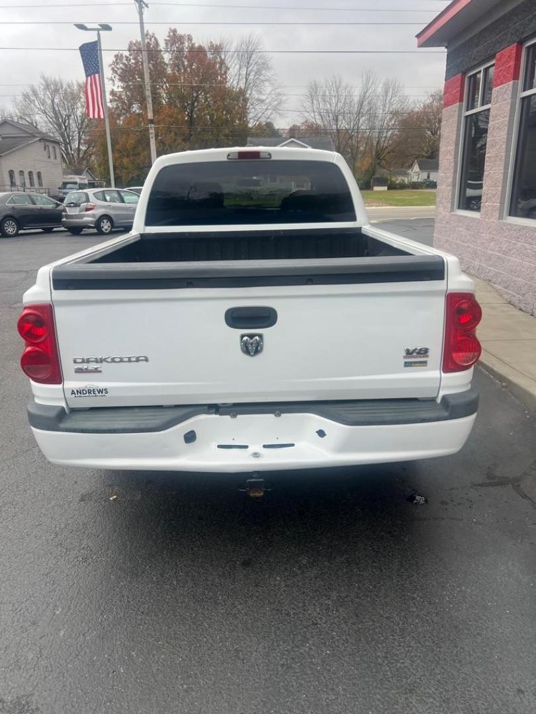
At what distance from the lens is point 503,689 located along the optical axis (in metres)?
2.18

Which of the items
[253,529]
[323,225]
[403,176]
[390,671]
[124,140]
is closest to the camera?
[390,671]

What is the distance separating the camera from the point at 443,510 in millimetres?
3420

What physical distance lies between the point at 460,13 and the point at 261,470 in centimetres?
833

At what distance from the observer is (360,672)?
228 cm

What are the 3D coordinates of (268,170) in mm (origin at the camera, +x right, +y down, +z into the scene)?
(3, -1427, 4383)

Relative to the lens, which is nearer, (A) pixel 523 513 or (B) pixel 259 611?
(B) pixel 259 611

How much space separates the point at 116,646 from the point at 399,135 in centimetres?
7587

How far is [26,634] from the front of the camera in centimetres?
250

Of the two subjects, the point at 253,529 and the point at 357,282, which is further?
the point at 253,529

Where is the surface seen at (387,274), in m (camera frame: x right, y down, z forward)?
(0.54, -0.38, 2.59)

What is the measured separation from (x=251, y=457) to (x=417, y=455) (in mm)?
818

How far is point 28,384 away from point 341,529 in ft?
12.8

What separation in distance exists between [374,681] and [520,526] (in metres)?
1.46

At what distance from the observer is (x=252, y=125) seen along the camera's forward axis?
56.3m

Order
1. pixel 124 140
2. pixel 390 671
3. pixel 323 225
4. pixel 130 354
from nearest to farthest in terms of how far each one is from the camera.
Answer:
pixel 390 671, pixel 130 354, pixel 323 225, pixel 124 140

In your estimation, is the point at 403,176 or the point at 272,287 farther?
the point at 403,176

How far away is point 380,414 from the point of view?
2748mm

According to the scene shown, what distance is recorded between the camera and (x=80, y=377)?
2.73m

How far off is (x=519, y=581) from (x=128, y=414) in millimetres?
2052

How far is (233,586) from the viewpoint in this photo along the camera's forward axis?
110 inches

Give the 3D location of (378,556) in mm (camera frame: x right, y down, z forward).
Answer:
(576, 1046, 3000)

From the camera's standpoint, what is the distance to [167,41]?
163 feet
